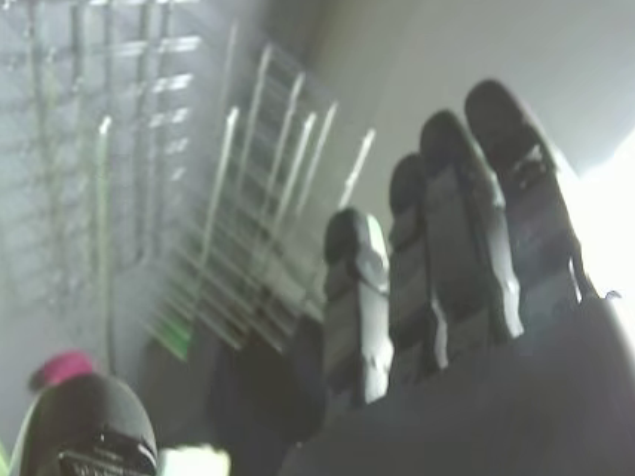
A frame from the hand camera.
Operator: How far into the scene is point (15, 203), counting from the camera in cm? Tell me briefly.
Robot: Roughly 38 cm from the viewpoint.
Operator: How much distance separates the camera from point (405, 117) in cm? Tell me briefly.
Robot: I'd say 46 cm.
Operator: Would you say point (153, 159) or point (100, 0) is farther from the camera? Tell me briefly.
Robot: Point (153, 159).
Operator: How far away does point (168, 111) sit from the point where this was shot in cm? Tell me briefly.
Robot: Point (168, 111) sits about 41 cm away.
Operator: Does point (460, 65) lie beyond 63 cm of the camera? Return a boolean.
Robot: false
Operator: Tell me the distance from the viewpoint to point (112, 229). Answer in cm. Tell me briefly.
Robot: Estimated at 46 cm.
